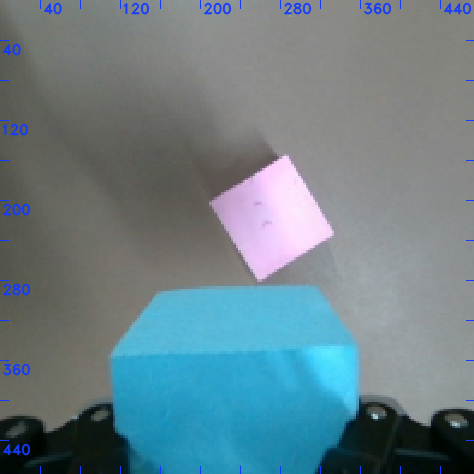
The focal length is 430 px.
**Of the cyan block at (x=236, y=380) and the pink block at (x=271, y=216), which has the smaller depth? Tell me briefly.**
The cyan block sits closer.

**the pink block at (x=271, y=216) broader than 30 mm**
Yes.

